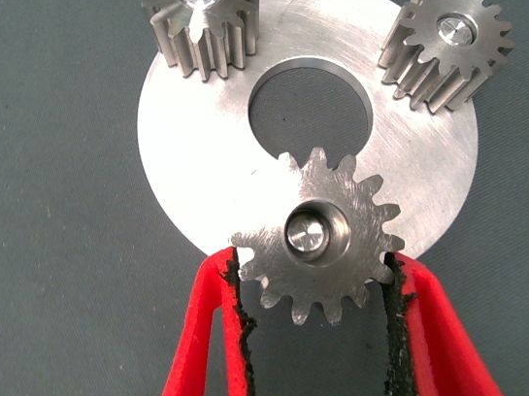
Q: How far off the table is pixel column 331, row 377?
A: Pixel column 331, row 377 is 0.0 cm above the table.
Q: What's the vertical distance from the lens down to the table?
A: The lens's height over the table is 13.9 cm.
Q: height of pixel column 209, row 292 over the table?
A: Measured up from the table, pixel column 209, row 292 is at 5.5 cm.
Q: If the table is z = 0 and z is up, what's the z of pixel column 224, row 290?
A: Relative to the table, the height of pixel column 224, row 290 is 5.5 cm.
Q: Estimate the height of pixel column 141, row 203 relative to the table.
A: Relative to the table, the height of pixel column 141, row 203 is 0.0 cm.
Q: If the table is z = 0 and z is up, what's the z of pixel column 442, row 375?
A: Pixel column 442, row 375 is 6.4 cm above the table.
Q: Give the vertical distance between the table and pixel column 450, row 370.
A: Relative to the table, the height of pixel column 450, row 370 is 6.6 cm.
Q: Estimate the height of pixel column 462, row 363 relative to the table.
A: Measured up from the table, pixel column 462, row 363 is at 6.9 cm.
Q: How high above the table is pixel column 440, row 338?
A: Pixel column 440, row 338 is 6.4 cm above the table.
